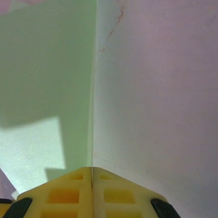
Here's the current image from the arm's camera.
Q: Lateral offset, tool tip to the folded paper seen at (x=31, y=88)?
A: I'd say 4.2 cm to the left.
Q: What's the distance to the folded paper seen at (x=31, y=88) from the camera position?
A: About 13.5 cm from the camera.
